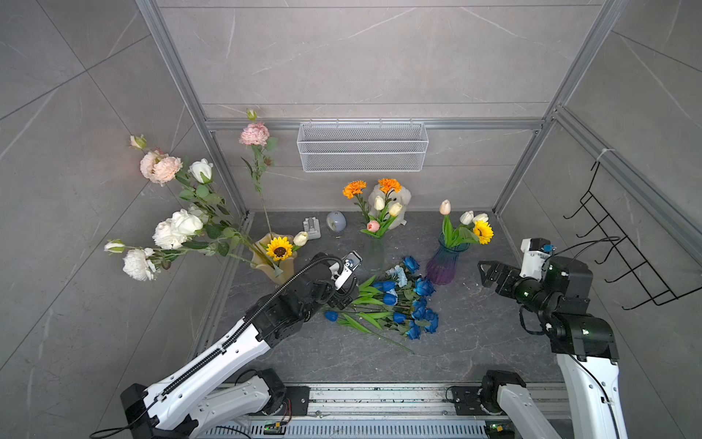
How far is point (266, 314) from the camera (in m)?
0.482
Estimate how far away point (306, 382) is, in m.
0.792
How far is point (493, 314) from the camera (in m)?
0.924
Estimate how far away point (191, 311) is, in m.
0.901
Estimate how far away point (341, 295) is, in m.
0.615
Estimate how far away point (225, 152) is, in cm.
103.9
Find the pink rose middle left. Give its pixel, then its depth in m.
(254, 134), 0.748 m
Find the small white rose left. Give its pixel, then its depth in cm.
(136, 263), 52.6 cm
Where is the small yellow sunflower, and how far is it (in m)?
(279, 249), 0.778 m
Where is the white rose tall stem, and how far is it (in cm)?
(201, 169), 70.1 cm
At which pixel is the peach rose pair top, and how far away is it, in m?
(158, 167), 0.625 m
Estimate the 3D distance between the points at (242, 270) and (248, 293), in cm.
11.1
